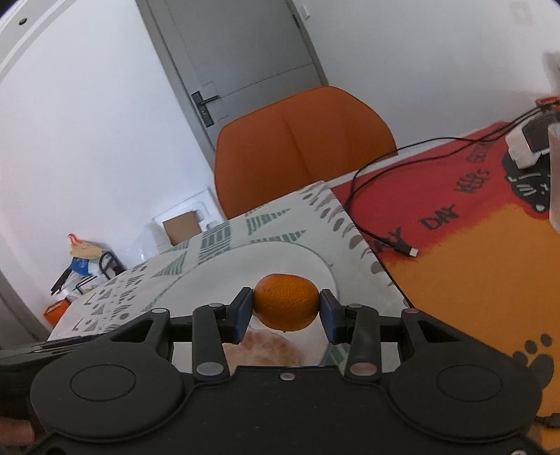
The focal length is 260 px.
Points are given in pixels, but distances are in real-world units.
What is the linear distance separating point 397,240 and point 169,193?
1606mm

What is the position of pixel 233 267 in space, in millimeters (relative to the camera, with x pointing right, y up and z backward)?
(-58, -37, -274)

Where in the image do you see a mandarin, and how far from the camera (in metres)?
(286, 301), 0.122 metres

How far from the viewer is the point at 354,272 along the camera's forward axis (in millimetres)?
225

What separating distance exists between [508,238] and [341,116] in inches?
21.44

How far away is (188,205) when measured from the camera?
1614 millimetres

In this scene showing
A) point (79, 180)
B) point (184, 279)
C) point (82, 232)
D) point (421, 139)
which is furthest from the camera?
point (82, 232)

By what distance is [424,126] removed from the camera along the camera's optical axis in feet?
2.607

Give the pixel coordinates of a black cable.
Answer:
[401, 247]

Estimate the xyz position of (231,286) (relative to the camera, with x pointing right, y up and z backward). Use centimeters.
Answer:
(-6.0, -5.6, -26.7)

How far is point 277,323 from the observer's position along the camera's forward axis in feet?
0.406

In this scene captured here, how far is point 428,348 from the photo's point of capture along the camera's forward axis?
6.1 centimetres

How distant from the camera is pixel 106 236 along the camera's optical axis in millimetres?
1603

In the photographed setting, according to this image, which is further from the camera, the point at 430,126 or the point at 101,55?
the point at 101,55

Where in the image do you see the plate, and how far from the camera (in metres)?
(280, 261), 0.250 metres

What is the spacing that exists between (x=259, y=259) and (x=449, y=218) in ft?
0.701

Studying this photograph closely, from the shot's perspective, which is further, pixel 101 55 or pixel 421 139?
pixel 101 55

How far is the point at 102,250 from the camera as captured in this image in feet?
5.067

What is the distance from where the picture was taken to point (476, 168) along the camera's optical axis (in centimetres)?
30.8

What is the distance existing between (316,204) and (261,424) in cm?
33.7
